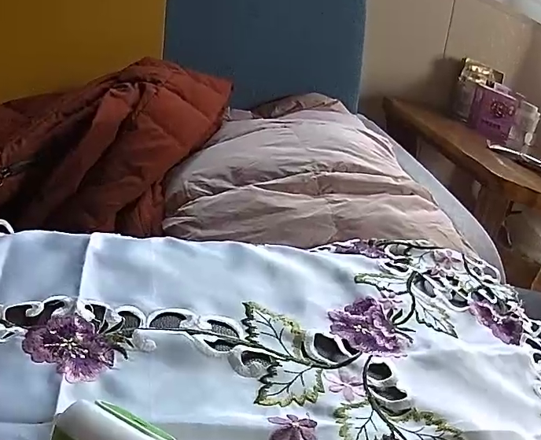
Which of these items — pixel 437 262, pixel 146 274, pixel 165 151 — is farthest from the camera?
pixel 165 151

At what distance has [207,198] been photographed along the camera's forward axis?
1.840 ft

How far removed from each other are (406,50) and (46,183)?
1005mm

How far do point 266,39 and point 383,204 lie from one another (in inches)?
18.23

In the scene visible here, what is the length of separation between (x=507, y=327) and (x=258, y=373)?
0.255m

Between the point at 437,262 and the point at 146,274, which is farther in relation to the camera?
the point at 437,262

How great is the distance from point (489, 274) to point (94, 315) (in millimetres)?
407

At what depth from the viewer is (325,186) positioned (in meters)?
0.562

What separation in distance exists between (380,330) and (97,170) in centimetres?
39.7

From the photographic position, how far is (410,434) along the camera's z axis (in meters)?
0.268

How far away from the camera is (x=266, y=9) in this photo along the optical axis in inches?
33.62

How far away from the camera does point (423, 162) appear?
1.212 m

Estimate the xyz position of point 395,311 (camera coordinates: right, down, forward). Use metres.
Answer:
(0.100, 0.067, 0.374)

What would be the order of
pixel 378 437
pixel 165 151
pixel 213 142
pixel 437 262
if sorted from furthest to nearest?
pixel 213 142 > pixel 165 151 > pixel 437 262 > pixel 378 437

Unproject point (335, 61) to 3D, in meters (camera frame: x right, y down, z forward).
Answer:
(0.134, -0.313, 0.909)

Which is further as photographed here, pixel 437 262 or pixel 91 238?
pixel 437 262

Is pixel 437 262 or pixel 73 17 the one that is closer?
pixel 437 262

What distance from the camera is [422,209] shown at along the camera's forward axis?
1.878ft

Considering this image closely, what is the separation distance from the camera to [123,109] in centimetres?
60.2

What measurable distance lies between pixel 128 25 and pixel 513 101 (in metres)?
0.923

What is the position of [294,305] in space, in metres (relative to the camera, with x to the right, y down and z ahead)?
(0.018, 0.062, 0.353)

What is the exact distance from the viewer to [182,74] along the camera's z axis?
2.306 ft

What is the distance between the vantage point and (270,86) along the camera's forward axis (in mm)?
887
